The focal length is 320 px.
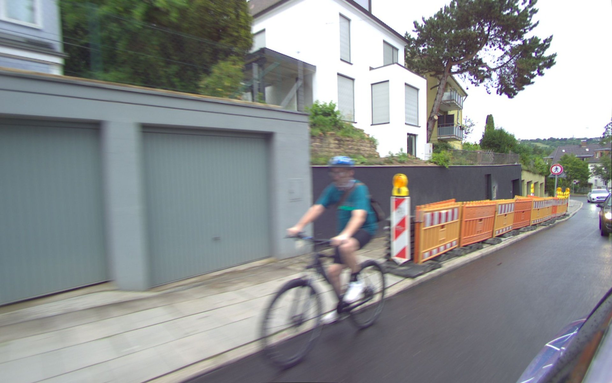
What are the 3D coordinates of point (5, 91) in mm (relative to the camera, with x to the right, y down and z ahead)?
(-3396, -1060, 3623)

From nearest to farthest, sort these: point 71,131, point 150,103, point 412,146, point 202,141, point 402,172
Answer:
point 71,131 < point 150,103 < point 202,141 < point 402,172 < point 412,146

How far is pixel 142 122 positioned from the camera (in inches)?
182

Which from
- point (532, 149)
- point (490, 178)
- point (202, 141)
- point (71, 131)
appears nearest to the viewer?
point (71, 131)

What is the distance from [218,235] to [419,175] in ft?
22.7

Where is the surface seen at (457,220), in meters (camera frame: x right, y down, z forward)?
(3.40, 0.68, 6.92)

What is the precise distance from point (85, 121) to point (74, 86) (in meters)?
0.48

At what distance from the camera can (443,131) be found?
86.8 feet

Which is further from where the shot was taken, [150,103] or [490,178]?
[490,178]

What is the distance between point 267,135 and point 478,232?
554cm

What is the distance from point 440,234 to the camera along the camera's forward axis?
20.4 ft

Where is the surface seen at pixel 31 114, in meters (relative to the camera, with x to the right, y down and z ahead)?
(-3.24, -0.85, 3.79)

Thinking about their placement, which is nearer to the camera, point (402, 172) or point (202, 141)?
point (202, 141)

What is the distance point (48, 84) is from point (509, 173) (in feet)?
66.2

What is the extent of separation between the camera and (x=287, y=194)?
255 inches

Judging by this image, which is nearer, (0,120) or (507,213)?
(0,120)

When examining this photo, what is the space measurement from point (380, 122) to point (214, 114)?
14903mm

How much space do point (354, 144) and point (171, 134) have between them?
8.03 meters

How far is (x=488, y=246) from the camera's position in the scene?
7.91 m

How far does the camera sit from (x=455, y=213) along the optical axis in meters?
6.86

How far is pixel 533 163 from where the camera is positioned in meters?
27.0

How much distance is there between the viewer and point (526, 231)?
10.5m

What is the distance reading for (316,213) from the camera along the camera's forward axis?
3.28 meters
